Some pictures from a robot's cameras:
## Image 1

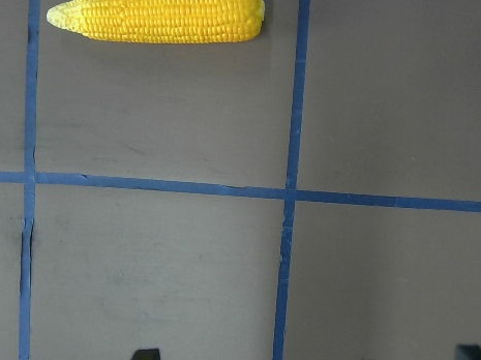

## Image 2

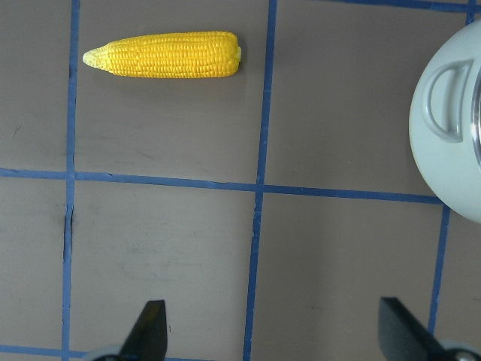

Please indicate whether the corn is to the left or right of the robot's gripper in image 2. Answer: left
